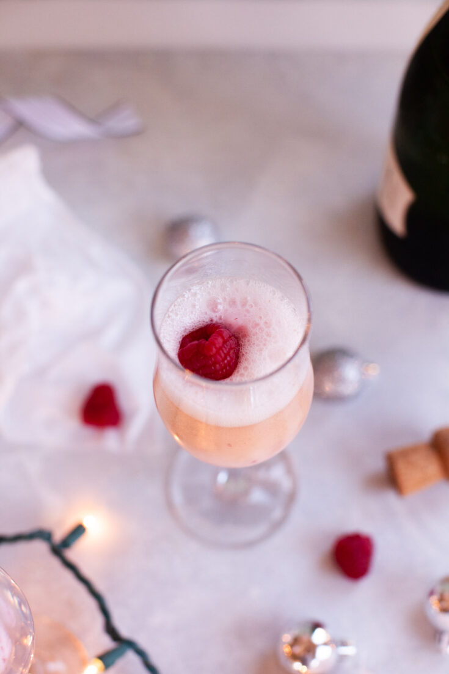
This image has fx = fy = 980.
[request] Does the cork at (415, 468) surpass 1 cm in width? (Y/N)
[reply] Y
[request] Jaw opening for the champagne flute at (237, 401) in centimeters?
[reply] Probably around 6.7 cm.
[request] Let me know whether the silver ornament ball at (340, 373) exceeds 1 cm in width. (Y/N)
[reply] Y
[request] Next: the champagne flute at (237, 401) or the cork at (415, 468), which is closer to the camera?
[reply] The champagne flute, by the look of it.
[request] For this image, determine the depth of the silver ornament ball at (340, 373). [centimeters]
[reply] Looks like 51.3 cm.
